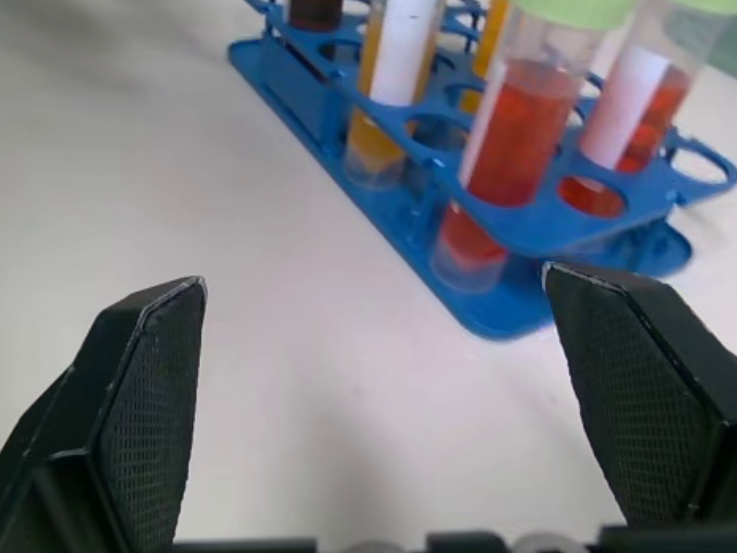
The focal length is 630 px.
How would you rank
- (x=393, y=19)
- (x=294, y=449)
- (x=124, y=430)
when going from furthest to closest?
1. (x=393, y=19)
2. (x=294, y=449)
3. (x=124, y=430)

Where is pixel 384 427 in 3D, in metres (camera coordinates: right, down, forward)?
(0.005, 0.048, 0.200)

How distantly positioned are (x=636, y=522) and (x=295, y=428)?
0.416 feet

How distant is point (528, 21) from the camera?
0.184 m

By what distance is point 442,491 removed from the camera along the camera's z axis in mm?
187

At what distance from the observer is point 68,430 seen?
2.38 inches

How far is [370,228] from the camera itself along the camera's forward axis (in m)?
0.271

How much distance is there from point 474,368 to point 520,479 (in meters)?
0.044

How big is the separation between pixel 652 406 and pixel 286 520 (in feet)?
0.402

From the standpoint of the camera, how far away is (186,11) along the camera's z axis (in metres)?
0.386

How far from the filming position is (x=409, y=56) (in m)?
0.243

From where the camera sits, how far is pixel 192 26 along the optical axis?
1.232 ft

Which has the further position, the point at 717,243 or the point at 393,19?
the point at 717,243

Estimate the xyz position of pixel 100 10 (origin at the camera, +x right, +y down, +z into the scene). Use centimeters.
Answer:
(-16.2, -16.1, 36.7)

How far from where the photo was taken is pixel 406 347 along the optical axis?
0.227 metres

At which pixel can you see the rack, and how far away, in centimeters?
(305, 78), 29.7 centimeters

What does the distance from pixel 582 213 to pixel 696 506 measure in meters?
0.170

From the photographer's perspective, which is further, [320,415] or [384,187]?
[384,187]
